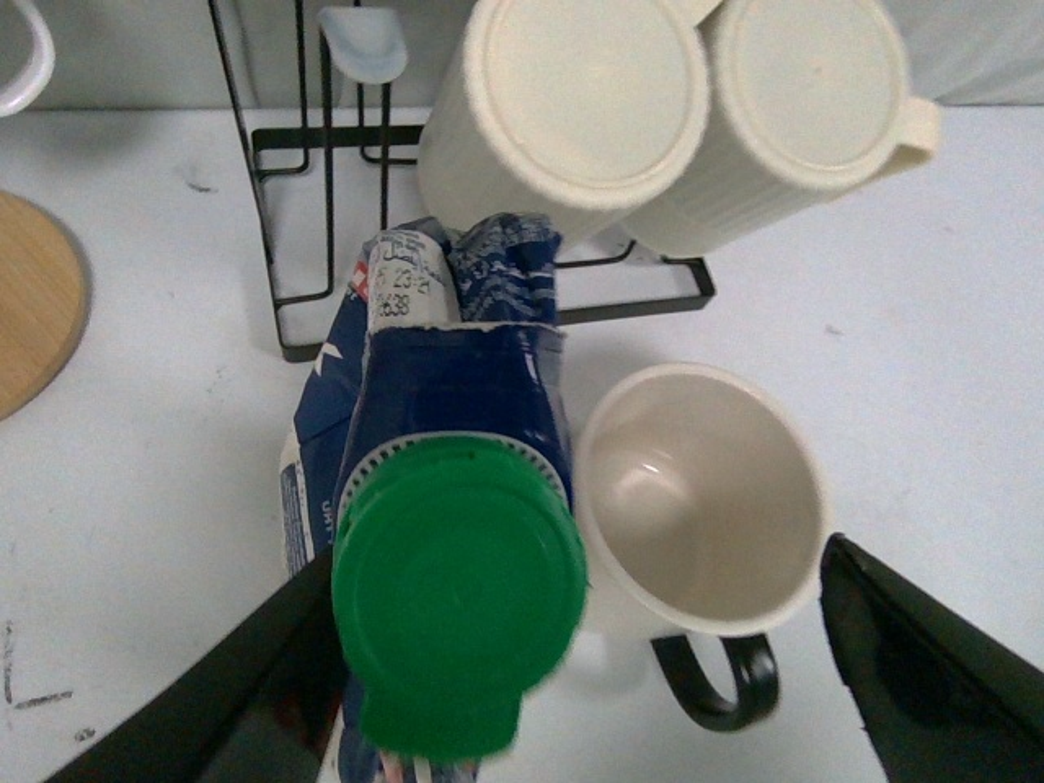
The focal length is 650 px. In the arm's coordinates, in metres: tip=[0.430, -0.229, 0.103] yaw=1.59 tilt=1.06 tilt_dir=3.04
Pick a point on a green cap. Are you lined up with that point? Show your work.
Green cap: pixel (457, 612)
Where the gripper would land if lowered vertically: (433, 678)
Gap right in the image: about -0.021 m (measured parallel to the ground, though from here the point appears right of the landing spot)
Gap up in the image: about -0.018 m (measured parallel to the ground, though from here the point appears above the landing spot)
Image right, in the arm's axes = (cos(yaw), sin(yaw)) = (cos(1.59), sin(1.59)) = (-0.019, 1.000)
Image up, in the arm's axes = (-sin(yaw), cos(yaw)) = (-1.000, -0.019)
Move = gap right * image right + gap up * image up = -0.021 * (-0.019, 1.000) + (-0.018) * (-1.000, -0.019) = (0.018, -0.021) m
New position = tip + move = (0.430, -0.229) + (0.018, -0.021) = (0.448, -0.250) m
Distance to move = sqrt(0.018^2 + (-0.021)^2) = 0.028 m
Lined up (within 0.02 m)? 0.028 >= 0.02, so no
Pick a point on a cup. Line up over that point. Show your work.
Cup: pixel (702, 498)
Where the gripper would land if lowered vertically: (433, 678)
Gap right in the image: about 0.114 m
Gap up in the image: about 0.078 m
Image right, in the arm's axes = (cos(yaw), sin(yaw)) = (cos(1.59), sin(1.59)) = (-0.019, 1.000)
Image up, in the arm's axes = (-sin(yaw), cos(yaw)) = (-1.000, -0.019)
Move = gap right * image right + gap up * image up = 0.114 * (-0.019, 1.000) + 0.078 * (-1.000, -0.019) = (-0.080, 0.113) m
New position = tip + move = (0.430, -0.229) + (-0.080, 0.113) = (0.350, -0.116) m
Distance to move = sqrt((-0.080)^2 + 0.113^2) = 0.138 m
Lined up before moving (within 0.02 m)? 0.138 >= 0.02, so no
